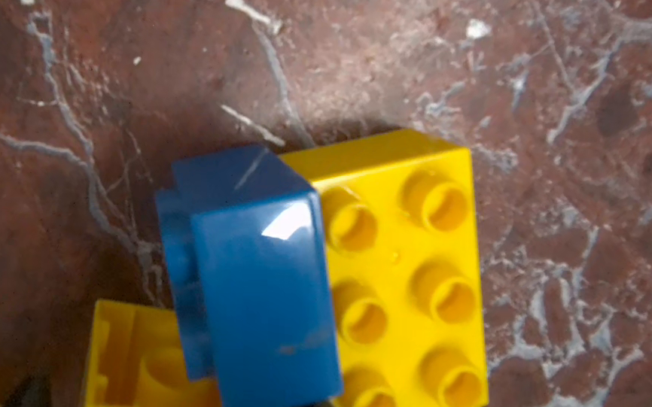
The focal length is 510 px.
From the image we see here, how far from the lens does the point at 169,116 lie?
0.10 metres

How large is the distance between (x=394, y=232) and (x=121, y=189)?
0.170ft

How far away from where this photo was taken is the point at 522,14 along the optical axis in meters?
0.12

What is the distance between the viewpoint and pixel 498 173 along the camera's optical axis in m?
0.13

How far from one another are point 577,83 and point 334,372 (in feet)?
0.27

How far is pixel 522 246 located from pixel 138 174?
0.288 feet

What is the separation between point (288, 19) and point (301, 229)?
0.04m

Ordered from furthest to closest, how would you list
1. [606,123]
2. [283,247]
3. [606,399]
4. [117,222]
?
[606,399] > [606,123] > [117,222] > [283,247]

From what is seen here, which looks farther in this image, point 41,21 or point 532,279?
point 532,279

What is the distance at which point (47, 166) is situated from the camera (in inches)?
3.57

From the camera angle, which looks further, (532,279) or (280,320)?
(532,279)

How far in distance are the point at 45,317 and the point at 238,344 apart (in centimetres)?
4.8

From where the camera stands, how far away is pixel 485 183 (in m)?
0.13

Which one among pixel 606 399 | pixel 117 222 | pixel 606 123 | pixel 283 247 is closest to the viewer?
pixel 283 247

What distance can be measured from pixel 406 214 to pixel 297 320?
0.093 feet

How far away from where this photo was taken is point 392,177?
9.6 cm

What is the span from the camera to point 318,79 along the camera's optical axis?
4.20 inches

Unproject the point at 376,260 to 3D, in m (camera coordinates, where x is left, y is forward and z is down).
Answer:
(-0.007, 0.100, 0.009)

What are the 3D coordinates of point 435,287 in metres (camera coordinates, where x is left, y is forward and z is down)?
(-0.017, 0.101, 0.013)

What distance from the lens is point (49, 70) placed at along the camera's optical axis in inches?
3.37

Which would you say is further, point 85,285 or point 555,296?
point 555,296

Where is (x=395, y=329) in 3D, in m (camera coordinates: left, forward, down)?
(-0.011, 0.105, 0.020)

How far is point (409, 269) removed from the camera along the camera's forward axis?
102 millimetres
